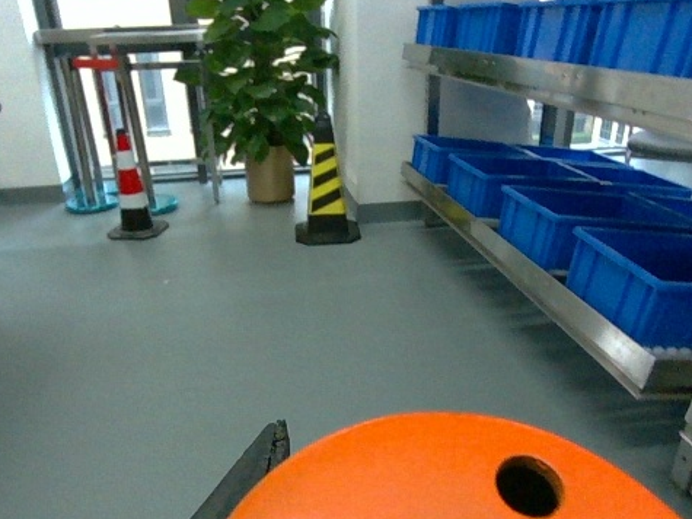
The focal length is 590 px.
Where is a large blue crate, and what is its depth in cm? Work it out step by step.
Position in the image: (488, 26)
Edges: (487, 3), (487, 51)
Apparent size = 51 − 3 = 48 px
Physical size ≈ 16.2 cm
Distance from the camera = focal length × physical size ÷ apparent size = 590 × 16.2 ÷ 48 = 199.1 cm
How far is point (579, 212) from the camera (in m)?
2.087
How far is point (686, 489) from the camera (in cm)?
142.5
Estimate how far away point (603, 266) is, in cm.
150.3
